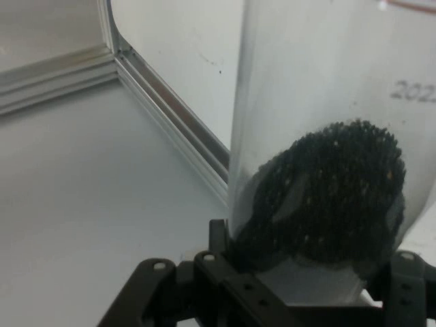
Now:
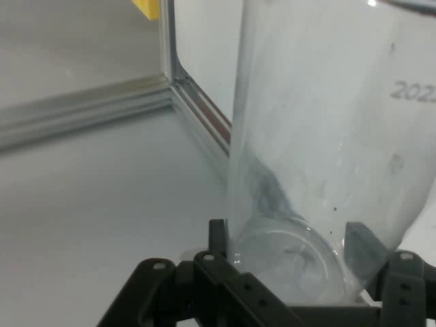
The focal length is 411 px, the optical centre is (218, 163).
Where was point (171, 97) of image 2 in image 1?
[117, 70]
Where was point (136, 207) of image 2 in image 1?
[86, 192]
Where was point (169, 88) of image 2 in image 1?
[113, 60]
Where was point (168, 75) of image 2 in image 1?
[111, 46]
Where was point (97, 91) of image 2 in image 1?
[34, 69]
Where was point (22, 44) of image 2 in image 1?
out of view
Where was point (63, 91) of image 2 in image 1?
out of view
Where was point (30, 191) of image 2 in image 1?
out of view
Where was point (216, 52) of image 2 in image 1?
[153, 17]
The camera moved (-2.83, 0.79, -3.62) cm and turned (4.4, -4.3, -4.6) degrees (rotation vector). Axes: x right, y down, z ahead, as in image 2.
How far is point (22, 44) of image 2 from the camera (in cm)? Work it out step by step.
In image 1: out of view, so can't triangulate
Estimated depth ≈ 115.0 cm
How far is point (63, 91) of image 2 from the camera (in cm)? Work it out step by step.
In image 1: out of view, so can't triangulate
Estimated depth ≈ 103.5 cm
